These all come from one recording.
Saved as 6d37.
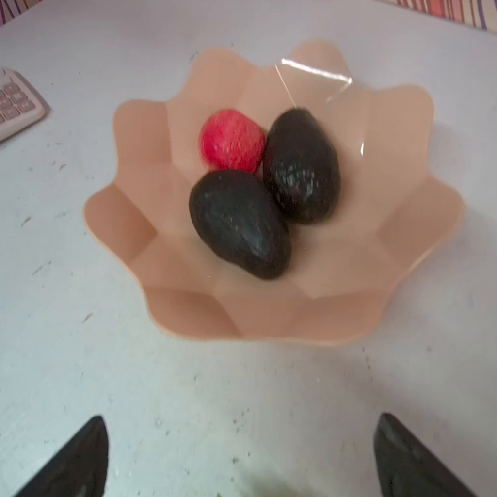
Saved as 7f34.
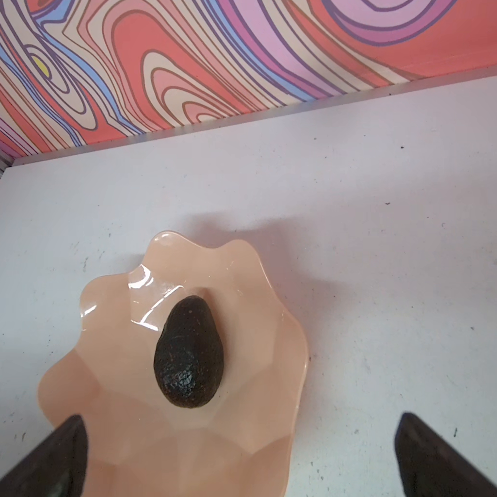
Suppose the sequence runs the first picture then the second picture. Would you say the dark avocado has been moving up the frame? no
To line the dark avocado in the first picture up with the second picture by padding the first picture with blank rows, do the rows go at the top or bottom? top
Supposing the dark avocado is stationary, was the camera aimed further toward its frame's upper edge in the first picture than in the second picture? no
